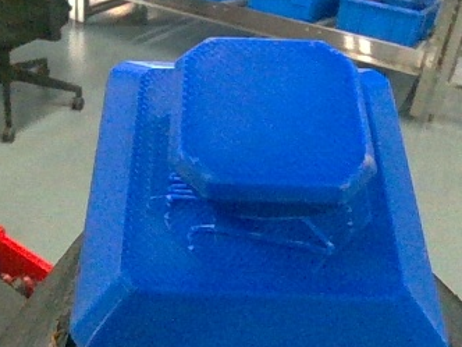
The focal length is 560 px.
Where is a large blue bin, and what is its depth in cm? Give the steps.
Location: (253, 230)
Opposite edges: (86, 228), (424, 239)
Apparent size = √((424 − 86)² + (239 − 228)²) = 338 px
Real size ≈ 4.2 cm
Distance from the camera = focal length × real size ÷ apparent size = 560 × 4.2 ÷ 338 = 7.0 cm
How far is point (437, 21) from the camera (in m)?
2.382
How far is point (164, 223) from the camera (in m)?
0.068
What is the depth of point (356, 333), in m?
0.065
